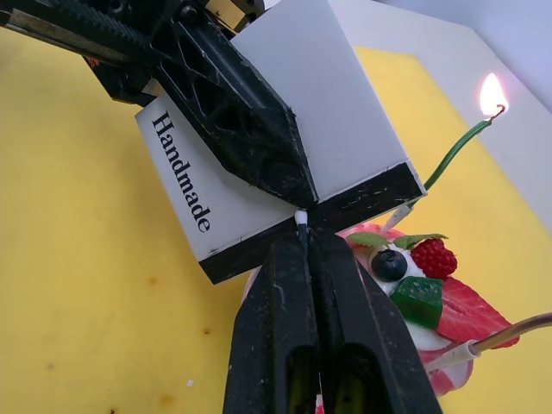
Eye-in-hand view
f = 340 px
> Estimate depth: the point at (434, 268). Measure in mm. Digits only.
145
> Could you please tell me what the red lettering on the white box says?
The lettering is black, and it says "Handmade".
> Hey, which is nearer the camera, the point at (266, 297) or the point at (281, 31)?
point at (266, 297)
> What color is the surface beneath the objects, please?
The objects are on a yellow surface.
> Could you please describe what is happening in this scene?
Black gripper jaws are in the foreground, beside a white box with a black strip along its edge. Behind the box is a small cake topped with fruit, and a thin green candle with a lit flame stands near it.
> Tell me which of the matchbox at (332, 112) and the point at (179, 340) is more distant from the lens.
point at (179, 340)
